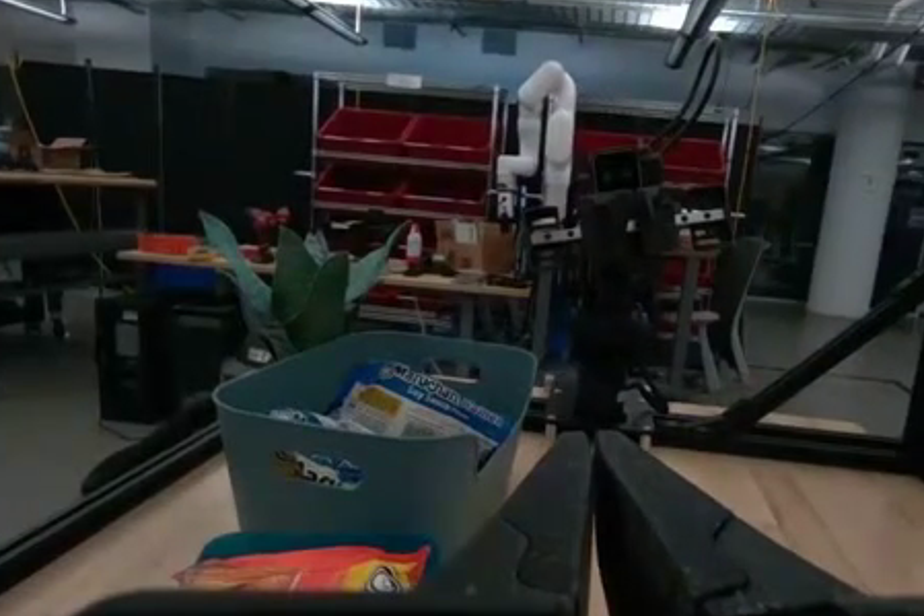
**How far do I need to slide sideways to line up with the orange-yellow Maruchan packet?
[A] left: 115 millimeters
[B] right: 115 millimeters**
A

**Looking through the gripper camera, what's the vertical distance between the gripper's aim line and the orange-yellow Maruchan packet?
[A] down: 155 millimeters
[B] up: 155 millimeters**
A

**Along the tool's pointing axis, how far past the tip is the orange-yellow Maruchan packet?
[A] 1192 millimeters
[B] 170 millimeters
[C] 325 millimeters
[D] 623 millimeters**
B

